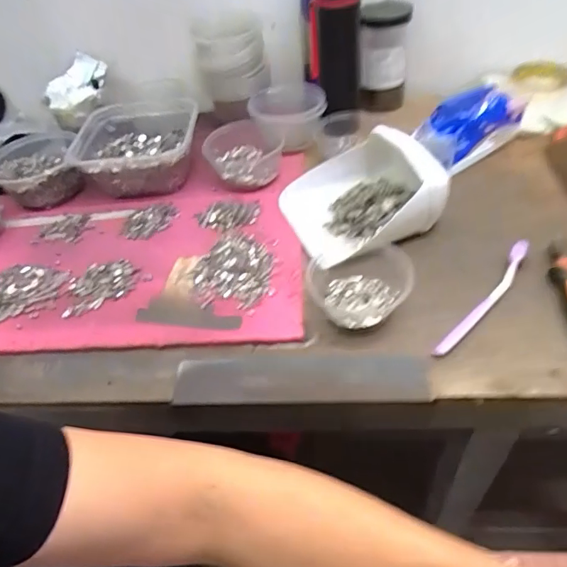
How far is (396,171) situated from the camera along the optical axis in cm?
60.1

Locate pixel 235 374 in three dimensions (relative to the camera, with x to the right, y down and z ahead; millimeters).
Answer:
(-48, 91, 464)

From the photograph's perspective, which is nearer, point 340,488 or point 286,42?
point 340,488

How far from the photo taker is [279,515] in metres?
0.288

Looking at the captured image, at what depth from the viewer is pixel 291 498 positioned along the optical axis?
294mm

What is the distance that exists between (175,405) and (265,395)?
0.089 m

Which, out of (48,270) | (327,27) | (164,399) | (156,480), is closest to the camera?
(156,480)

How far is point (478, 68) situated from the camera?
94.8 cm

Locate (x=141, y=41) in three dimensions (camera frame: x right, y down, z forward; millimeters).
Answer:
(-238, -406, 782)

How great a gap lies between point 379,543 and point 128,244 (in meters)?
0.469

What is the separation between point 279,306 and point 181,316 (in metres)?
0.109

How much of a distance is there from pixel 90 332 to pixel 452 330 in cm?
39.1

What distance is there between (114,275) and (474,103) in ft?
1.755

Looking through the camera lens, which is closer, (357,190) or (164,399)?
(164,399)

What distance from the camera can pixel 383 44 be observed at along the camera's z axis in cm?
74.9

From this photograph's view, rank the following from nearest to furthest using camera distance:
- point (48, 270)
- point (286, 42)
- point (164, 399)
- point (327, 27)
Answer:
1. point (164, 399)
2. point (48, 270)
3. point (327, 27)
4. point (286, 42)

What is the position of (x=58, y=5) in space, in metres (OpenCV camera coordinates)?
(-0.384, -0.474, 0.795)

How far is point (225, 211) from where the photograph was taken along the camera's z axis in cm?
62.8

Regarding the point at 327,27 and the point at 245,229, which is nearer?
the point at 245,229

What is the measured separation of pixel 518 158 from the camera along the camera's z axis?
25.72 inches

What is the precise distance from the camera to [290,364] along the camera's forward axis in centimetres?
47.4

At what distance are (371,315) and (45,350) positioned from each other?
355 mm

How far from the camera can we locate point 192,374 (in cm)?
47.1
